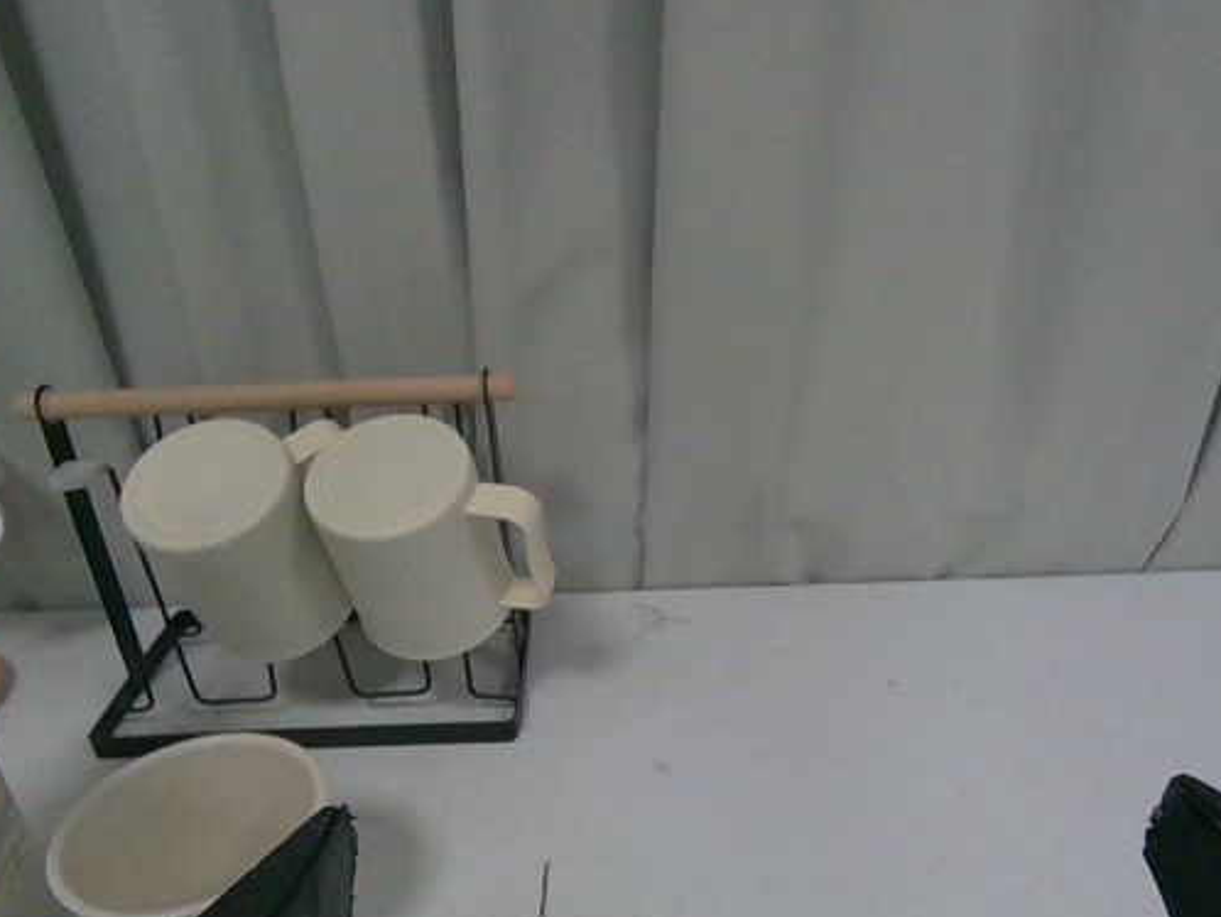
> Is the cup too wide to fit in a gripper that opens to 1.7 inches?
Yes
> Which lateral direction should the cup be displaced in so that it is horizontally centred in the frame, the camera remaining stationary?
Right
